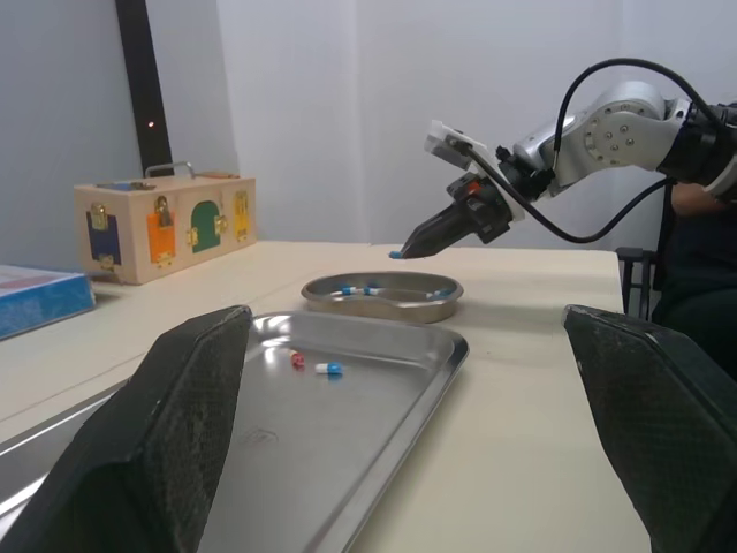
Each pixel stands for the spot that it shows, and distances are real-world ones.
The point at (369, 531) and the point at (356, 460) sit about 5 centimetres from each other.
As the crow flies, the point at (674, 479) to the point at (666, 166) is 37 centimetres.
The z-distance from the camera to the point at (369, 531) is 20 centimetres.
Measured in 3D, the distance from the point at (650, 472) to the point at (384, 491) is 15 centimetres.
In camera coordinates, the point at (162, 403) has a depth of 6 centimetres.
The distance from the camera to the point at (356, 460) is 25 centimetres.
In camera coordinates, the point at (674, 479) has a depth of 7 centimetres.
